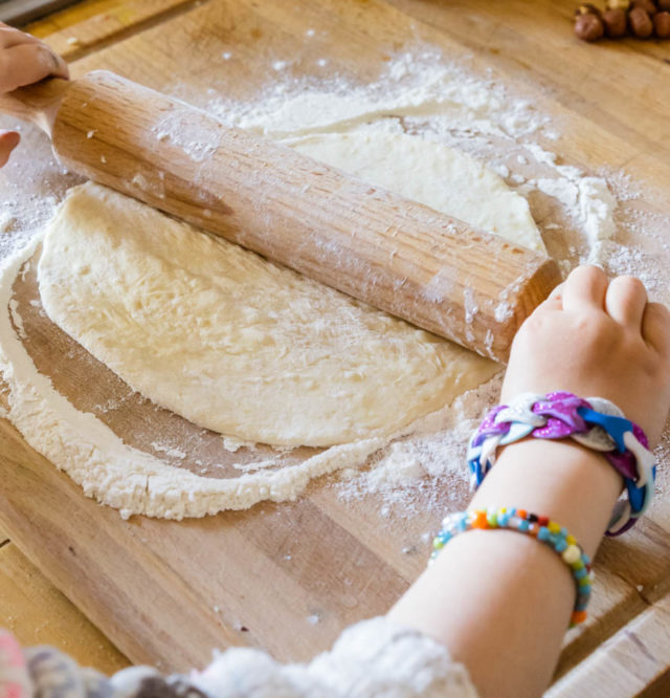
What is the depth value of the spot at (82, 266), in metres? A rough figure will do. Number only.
0.64

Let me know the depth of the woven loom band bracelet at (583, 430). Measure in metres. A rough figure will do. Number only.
0.48

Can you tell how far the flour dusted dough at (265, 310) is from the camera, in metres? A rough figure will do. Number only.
0.62

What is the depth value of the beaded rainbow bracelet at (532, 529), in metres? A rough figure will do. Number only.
0.46

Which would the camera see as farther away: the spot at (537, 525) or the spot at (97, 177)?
spot at (97, 177)

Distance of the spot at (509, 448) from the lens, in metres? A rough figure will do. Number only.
0.50

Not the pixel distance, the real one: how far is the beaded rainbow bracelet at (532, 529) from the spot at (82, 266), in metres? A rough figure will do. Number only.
0.29

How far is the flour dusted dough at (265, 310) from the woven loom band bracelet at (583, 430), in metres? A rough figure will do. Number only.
0.19

